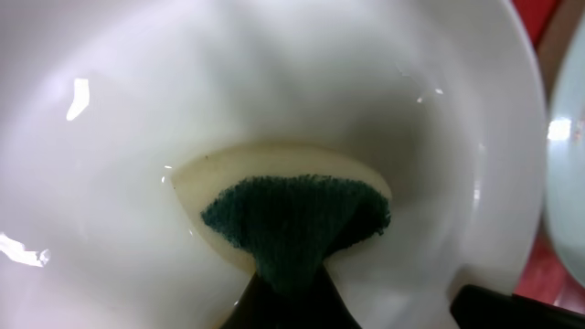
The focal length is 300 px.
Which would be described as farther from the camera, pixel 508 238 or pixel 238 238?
pixel 508 238

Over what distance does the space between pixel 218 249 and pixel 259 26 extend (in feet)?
0.23

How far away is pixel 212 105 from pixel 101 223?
47mm

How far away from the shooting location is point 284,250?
0.09 metres

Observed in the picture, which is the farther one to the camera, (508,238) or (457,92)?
(508,238)

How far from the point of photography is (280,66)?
0.277ft

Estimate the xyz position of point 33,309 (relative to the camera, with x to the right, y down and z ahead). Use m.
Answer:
(-0.072, 0.040, 0.082)

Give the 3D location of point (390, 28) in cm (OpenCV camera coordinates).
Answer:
(3.1, -4.3, 9.2)

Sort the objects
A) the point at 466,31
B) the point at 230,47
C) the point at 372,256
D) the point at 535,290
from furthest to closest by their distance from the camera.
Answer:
the point at 535,290 > the point at 372,256 > the point at 466,31 > the point at 230,47

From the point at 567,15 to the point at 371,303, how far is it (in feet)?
0.45

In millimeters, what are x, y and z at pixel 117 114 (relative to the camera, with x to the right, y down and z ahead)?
(-45, -13, 75)

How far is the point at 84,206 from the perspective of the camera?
0.267 feet

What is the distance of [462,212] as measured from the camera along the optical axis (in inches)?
4.91

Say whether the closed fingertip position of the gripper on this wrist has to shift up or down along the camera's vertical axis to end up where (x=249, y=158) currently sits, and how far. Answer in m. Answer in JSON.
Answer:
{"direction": "up", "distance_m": 0.036}

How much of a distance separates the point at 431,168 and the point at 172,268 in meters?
0.10

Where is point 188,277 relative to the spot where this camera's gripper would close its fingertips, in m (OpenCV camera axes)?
(-0.034, 0.004, 0.004)

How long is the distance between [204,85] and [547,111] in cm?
13.3

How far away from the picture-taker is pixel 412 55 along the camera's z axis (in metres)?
0.10

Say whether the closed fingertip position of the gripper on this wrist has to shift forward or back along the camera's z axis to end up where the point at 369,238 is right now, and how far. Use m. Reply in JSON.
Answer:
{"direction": "forward", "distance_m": 0.020}

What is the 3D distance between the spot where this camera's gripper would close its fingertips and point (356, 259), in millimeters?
36

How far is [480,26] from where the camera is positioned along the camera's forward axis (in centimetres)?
10.2

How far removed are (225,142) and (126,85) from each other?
0.097 feet

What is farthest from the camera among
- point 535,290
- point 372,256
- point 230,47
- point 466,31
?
point 535,290

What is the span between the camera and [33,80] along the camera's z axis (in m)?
0.07

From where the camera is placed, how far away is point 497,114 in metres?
0.12

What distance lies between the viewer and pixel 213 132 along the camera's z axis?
0.09 metres
